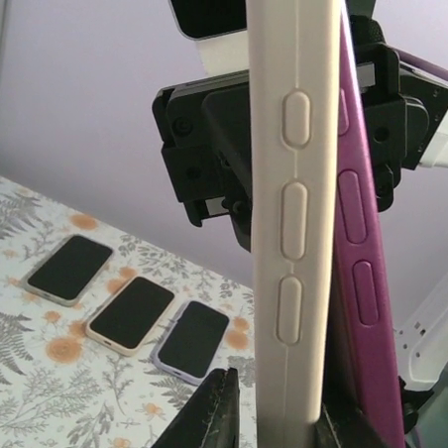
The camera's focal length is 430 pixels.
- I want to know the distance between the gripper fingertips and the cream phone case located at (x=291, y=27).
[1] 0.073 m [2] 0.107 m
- [1]
